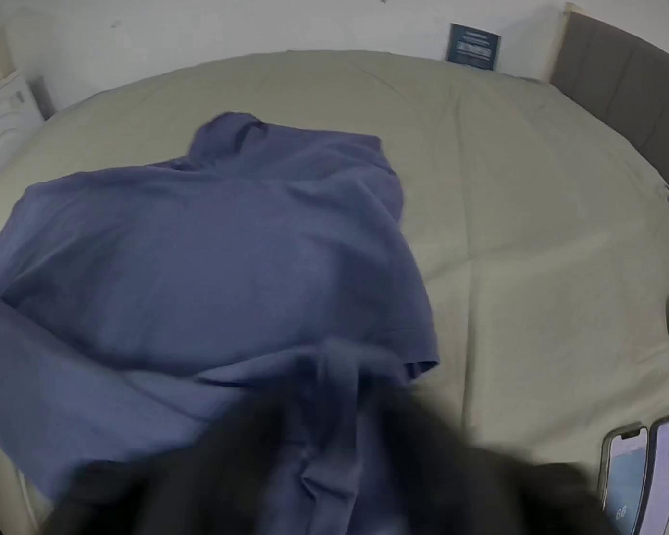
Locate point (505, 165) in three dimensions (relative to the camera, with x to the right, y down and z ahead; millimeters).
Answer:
(186, -110, 245)

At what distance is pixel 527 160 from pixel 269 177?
0.290 meters

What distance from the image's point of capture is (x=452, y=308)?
0.536 feet

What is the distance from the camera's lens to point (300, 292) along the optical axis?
0.160m

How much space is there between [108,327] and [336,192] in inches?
7.26

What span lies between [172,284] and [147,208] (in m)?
0.079

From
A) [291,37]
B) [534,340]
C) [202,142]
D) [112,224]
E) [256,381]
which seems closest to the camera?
[256,381]

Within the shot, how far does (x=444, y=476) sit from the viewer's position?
0.164 feet

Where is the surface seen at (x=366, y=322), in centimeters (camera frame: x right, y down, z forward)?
(1.8, 3.0, 14.7)

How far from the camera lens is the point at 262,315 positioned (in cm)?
15.4

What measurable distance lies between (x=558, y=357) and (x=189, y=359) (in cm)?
24.2

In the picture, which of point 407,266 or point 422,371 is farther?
point 407,266

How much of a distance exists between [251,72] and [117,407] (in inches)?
18.88

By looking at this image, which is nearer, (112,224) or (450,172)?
(112,224)

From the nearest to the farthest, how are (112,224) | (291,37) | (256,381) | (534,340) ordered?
(256,381) < (534,340) < (112,224) < (291,37)

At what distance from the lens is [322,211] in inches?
7.02

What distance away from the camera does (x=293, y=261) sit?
6.55 inches

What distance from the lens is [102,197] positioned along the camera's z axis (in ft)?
0.617

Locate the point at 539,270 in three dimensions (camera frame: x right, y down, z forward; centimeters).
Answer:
(16.4, 0.3, 17.8)

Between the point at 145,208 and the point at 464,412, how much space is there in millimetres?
268

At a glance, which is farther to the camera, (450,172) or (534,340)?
(450,172)

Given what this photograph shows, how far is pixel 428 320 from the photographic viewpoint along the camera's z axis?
0.456 ft

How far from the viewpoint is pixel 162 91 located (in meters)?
0.346
